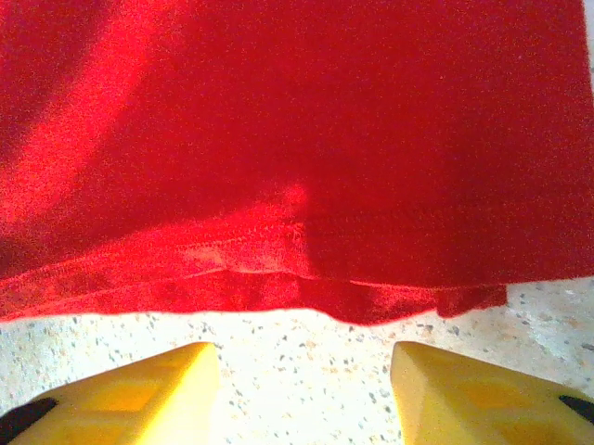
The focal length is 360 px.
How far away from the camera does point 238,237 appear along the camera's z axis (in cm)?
13.4

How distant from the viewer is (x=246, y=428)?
15.5 cm

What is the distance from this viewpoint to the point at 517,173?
0.340ft

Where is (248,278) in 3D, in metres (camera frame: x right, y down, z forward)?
(-0.019, 0.020, 0.138)

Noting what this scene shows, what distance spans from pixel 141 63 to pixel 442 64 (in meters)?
0.109

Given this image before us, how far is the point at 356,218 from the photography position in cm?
12.0

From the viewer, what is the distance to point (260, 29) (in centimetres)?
12.0

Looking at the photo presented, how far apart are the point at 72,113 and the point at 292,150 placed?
99 mm

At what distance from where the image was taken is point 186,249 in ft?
0.464

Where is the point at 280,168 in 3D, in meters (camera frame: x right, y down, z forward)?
(-0.006, -0.020, 0.128)

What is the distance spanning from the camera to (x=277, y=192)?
0.129 metres

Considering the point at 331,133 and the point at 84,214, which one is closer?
the point at 331,133

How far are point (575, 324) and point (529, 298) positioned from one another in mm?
14

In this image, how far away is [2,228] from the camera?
175 millimetres

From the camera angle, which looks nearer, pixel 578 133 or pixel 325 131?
pixel 578 133

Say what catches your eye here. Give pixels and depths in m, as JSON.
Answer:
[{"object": "table", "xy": [278, 345], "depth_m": 0.141}]

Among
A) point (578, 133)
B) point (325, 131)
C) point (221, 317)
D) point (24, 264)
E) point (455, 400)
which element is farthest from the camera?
point (24, 264)

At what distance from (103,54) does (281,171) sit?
8.7 centimetres
